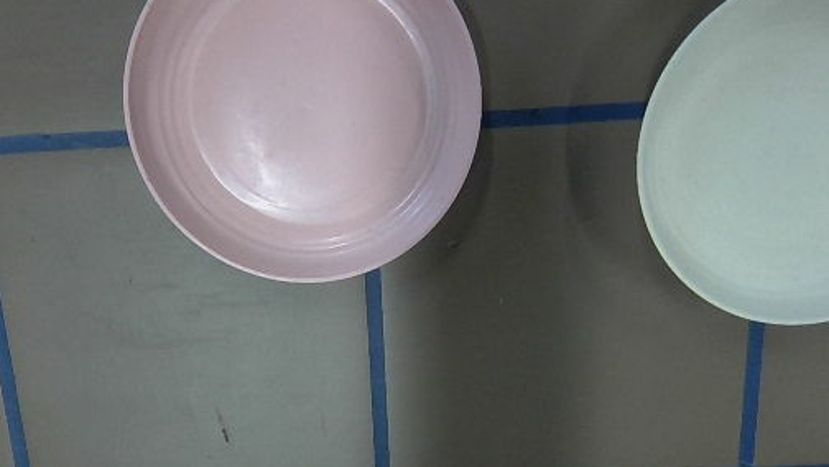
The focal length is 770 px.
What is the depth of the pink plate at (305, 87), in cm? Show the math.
Physical span: about 20.4 cm
Edges: (125, 97), (481, 97)
Span in pixels = 481 - 125 = 356 px
Depth = focal length * physical span / span in pixels = 770 * 20.4 / 356 = 44.1 cm
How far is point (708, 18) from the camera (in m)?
0.41
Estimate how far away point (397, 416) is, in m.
0.52
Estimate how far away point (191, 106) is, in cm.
45.7
